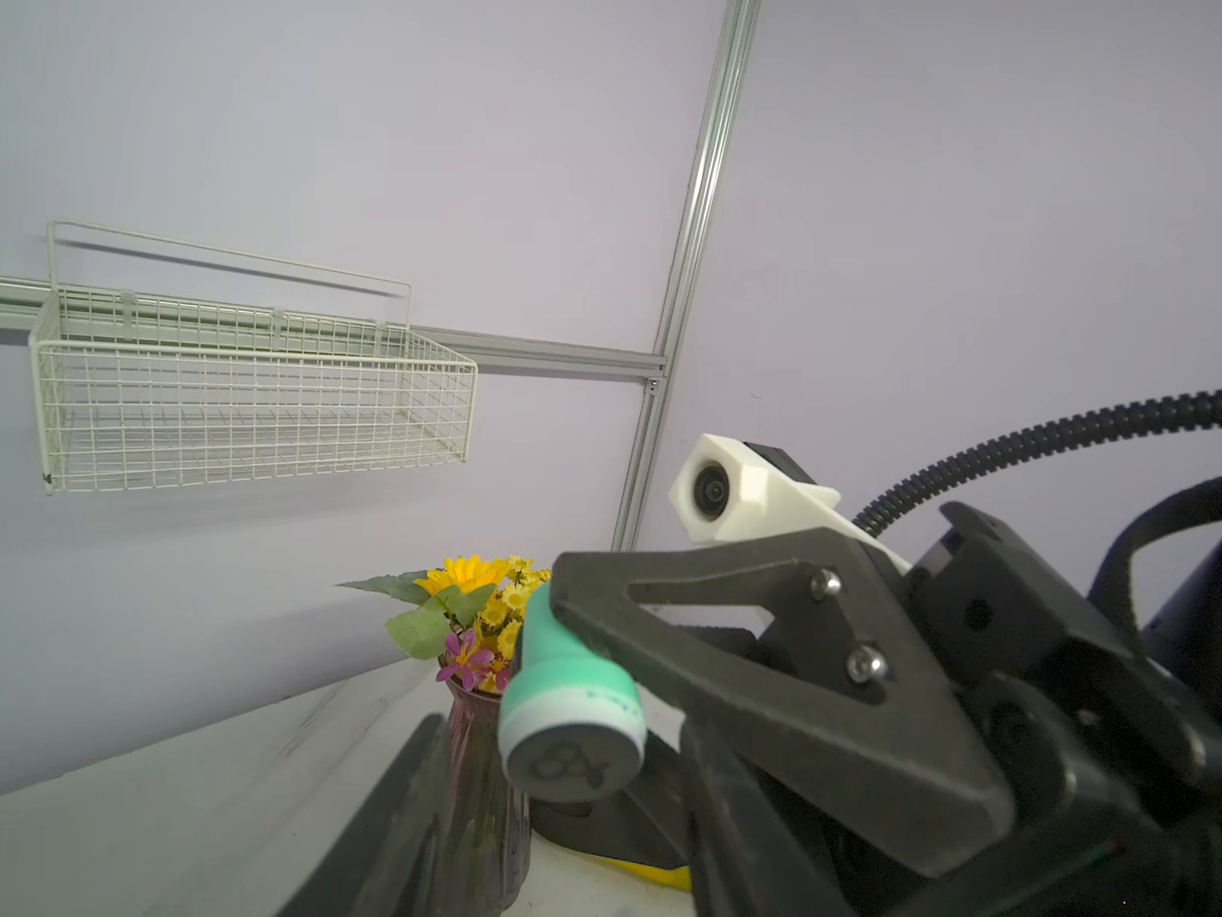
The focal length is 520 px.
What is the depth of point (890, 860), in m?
0.093
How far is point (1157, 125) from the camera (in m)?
0.440
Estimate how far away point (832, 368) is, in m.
0.650
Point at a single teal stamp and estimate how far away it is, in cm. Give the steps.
Position in the image: (568, 699)
Opposite edges: (510, 682), (644, 718)
Apparent size = √((644 - 510)² + (718 - 682)²) = 139 px
True size ≈ 2.4 cm
Distance from the camera = focal length · true size / apparent size = 520 · 2.4 / 139 = 9.0 cm
